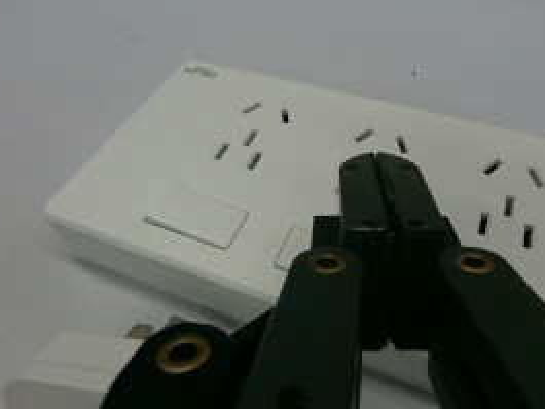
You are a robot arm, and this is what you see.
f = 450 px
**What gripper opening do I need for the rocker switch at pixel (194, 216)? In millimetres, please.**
14

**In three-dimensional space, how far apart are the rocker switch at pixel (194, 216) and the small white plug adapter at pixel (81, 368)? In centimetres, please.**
5

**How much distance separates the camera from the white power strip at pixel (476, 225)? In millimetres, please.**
130

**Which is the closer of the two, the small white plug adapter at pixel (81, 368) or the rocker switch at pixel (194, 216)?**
small white plug adapter

